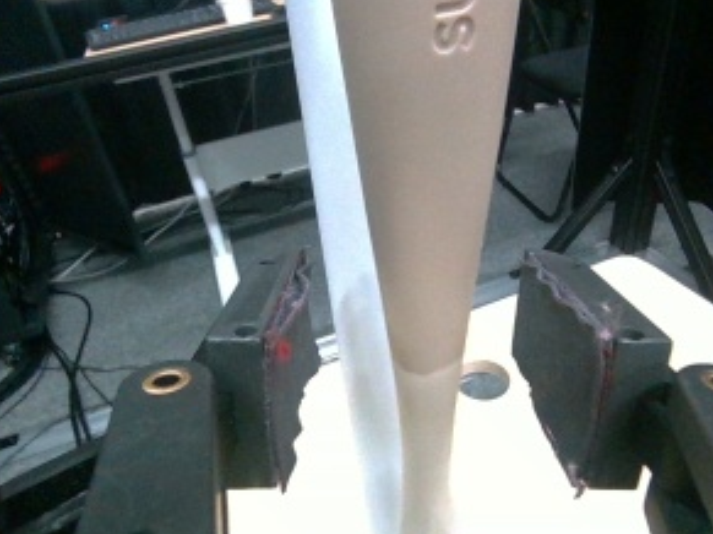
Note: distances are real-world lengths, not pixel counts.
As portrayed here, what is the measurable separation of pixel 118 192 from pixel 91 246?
0.46 m

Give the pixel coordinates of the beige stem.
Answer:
(442, 165)

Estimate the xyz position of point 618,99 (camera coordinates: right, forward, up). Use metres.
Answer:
(0.702, 1.412, 0.449)

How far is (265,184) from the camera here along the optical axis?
2.25m

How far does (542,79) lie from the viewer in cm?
168.6

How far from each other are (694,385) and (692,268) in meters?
1.56

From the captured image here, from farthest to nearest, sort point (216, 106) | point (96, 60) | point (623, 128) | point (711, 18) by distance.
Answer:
point (216, 106)
point (623, 128)
point (711, 18)
point (96, 60)

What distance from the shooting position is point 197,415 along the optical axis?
6.4 centimetres

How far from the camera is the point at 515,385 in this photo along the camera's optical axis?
18.53 inches

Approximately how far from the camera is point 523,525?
370 mm

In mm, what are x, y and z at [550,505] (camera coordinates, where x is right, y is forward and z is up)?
(140, 379, -173)

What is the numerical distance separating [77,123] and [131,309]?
1.855 ft

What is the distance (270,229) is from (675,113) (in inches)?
51.64

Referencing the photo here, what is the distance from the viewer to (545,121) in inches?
102.53

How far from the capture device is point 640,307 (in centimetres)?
52.9

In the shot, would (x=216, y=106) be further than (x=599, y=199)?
Yes

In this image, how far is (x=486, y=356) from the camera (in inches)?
19.72
